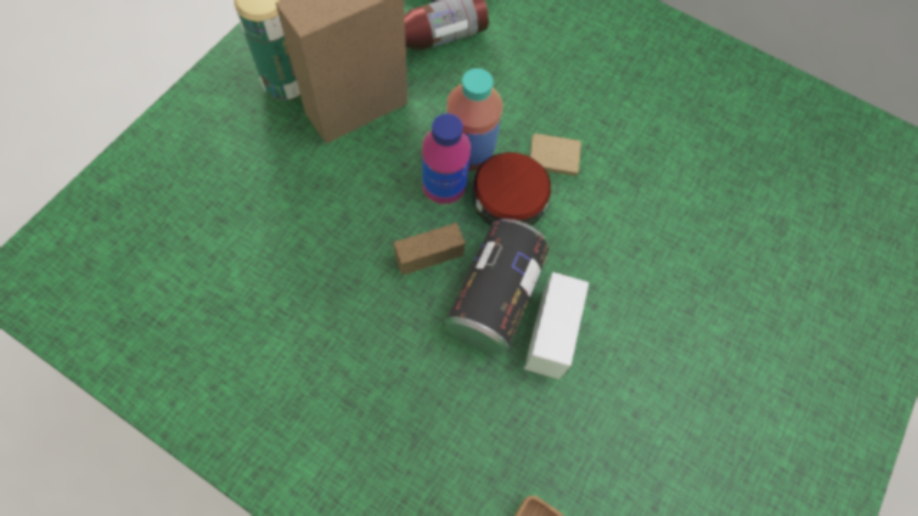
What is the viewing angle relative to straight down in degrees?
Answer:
24
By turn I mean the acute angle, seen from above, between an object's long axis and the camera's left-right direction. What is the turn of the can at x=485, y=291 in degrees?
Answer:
66
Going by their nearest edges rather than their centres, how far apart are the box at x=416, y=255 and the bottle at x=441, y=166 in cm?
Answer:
4.0
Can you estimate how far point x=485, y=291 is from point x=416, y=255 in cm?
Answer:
8.9
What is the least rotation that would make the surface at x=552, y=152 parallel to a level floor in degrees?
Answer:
0
